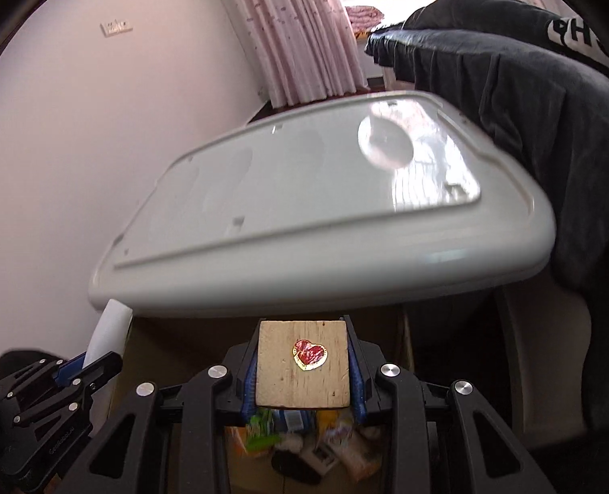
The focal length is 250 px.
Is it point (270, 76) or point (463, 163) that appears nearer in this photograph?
point (463, 163)

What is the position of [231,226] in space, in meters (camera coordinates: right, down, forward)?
(-0.081, -0.023, 0.266)

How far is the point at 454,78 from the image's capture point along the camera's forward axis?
0.291 meters

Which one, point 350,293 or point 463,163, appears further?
point 463,163

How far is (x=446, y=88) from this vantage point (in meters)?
0.347

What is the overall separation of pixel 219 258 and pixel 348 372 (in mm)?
187

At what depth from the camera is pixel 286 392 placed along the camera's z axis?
0.077 metres

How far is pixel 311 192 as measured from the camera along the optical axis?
264 millimetres

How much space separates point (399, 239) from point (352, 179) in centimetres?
10.4

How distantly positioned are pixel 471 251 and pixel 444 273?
28mm

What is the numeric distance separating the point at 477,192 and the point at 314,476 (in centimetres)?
48.5

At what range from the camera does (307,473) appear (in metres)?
0.294

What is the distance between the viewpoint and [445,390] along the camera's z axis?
0.210 feet

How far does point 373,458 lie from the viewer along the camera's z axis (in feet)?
0.925

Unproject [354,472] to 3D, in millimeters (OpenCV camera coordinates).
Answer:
(82, 363, 269)

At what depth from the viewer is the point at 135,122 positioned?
27.28 inches

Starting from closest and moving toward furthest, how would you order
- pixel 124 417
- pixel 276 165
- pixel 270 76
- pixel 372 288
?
pixel 124 417 < pixel 372 288 < pixel 276 165 < pixel 270 76

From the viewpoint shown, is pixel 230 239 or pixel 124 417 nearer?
pixel 124 417

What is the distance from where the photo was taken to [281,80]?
1.700 meters

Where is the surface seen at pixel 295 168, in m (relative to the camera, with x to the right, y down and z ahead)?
(-0.012, -0.103, 0.314)

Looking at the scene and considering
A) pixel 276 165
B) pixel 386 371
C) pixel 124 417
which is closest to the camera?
pixel 124 417

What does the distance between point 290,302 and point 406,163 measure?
0.653 ft

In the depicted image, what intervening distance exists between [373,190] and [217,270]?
0.552 ft
